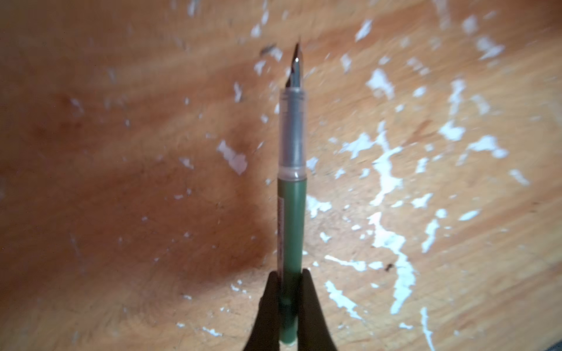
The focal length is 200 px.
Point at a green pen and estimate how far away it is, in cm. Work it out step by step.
Position in the image: (291, 176)
Opposite edges: (277, 192), (306, 192)
Size in pixels = 306 − 277 = 29 px
Physical size ≈ 1.1 cm
Distance from the camera = focal length × physical size ÷ size in pixels = 200 × 1.1 ÷ 29 = 7.6 cm
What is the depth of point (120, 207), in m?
0.10
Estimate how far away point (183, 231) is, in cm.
11.1
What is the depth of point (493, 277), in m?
0.15
